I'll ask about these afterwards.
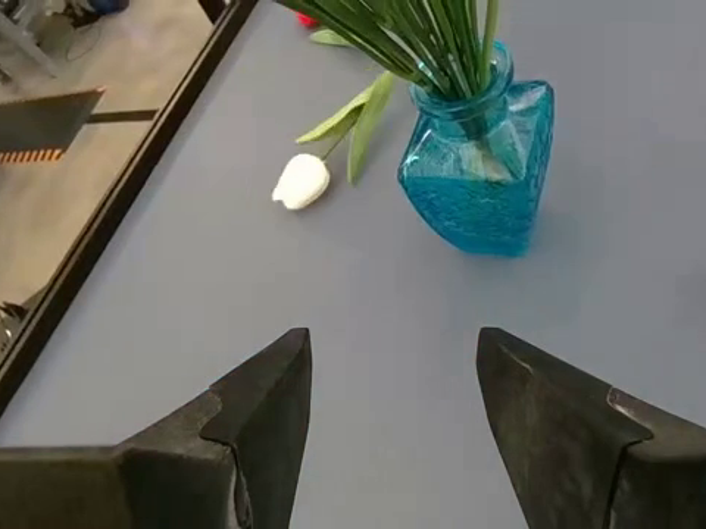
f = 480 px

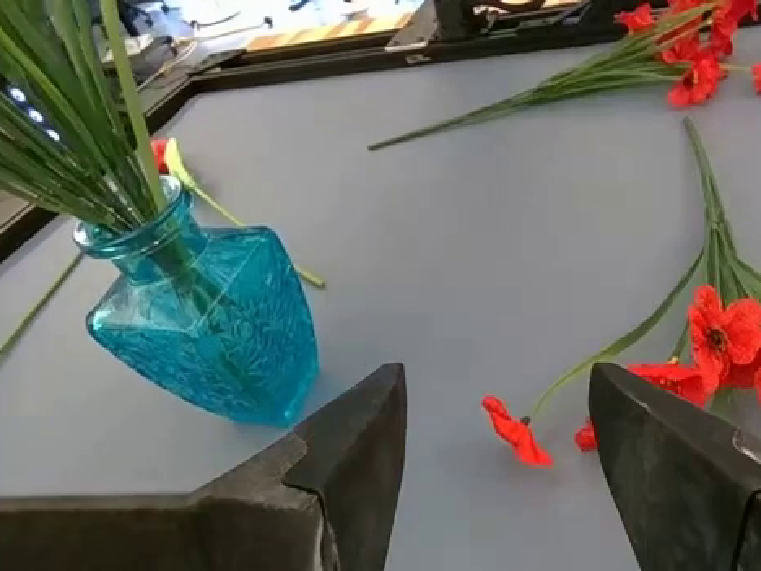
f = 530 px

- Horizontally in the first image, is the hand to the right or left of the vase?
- left
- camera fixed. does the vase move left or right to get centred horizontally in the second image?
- right
